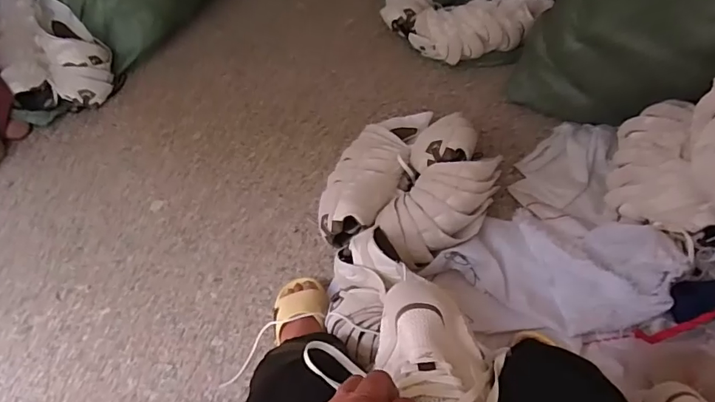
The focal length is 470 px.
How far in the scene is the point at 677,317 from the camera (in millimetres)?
819

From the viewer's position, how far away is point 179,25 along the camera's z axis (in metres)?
1.528

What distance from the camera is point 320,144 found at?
1.244 metres

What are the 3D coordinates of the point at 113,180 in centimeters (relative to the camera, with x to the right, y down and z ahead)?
(-61.6, -5.1, 119.3)

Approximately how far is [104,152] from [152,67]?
35.1 centimetres

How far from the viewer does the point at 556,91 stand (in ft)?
3.974

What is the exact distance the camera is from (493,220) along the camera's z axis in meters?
1.015

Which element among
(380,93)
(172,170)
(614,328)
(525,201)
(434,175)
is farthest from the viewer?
(380,93)

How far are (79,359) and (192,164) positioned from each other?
0.518 m

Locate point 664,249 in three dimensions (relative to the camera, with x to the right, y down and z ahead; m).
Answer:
(0.540, 0.085, 0.809)

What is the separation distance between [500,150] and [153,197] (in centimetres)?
88.3

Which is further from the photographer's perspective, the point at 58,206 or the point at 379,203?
the point at 58,206

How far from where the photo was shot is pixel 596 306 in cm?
85.1

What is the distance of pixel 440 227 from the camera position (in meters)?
0.926

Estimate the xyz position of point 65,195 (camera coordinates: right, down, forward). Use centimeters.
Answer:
(-71.7, -1.2, 116.2)

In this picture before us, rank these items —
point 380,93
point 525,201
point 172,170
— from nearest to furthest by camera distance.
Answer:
1. point 525,201
2. point 172,170
3. point 380,93

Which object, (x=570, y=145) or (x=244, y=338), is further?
(x=570, y=145)

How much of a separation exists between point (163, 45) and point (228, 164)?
56.7cm

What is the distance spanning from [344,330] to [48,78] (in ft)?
3.819

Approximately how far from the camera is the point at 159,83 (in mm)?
1425

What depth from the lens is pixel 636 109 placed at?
1.070 metres

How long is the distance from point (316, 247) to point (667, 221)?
688 millimetres

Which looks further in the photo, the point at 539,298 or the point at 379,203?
the point at 379,203
